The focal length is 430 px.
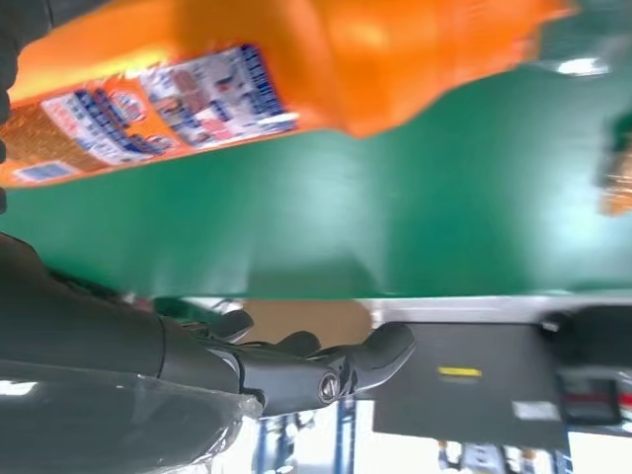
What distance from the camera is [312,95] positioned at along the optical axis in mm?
167

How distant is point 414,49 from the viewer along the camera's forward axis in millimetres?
148

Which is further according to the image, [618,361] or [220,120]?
[618,361]

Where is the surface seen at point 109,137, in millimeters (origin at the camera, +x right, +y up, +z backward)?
(-95, 45, -190)

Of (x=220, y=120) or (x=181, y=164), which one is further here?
(x=181, y=164)

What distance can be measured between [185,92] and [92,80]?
3.8cm

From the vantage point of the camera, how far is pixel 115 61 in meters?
0.162

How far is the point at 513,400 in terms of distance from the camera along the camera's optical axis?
828 millimetres

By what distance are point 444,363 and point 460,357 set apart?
0.114ft

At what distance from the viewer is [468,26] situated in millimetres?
141

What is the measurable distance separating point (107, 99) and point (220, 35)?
58mm

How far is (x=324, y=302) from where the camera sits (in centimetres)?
77.1

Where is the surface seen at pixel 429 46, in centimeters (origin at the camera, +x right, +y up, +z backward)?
(3.8, 6.5, -14.7)

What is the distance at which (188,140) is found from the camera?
19.2 centimetres

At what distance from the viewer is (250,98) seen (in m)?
0.171

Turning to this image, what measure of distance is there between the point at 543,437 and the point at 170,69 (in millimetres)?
890
